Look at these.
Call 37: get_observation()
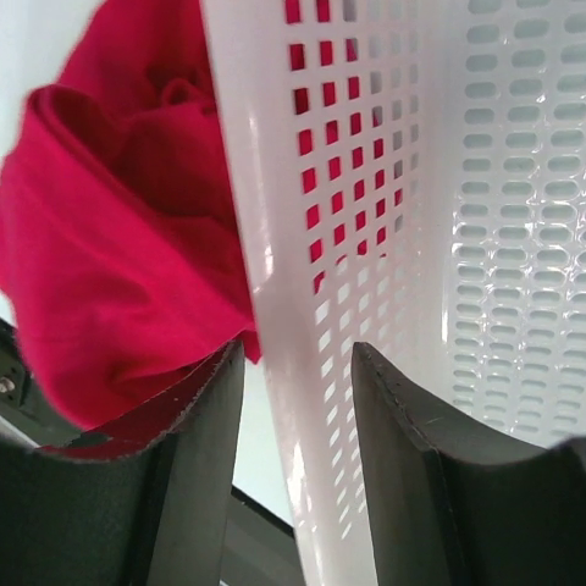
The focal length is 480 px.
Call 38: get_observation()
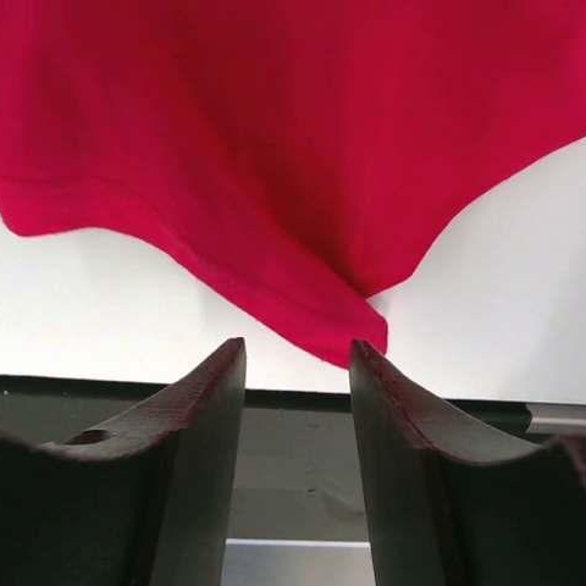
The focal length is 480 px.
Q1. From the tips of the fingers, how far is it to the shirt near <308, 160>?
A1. about 5.8cm

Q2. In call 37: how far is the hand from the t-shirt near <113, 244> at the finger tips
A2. about 7.2cm

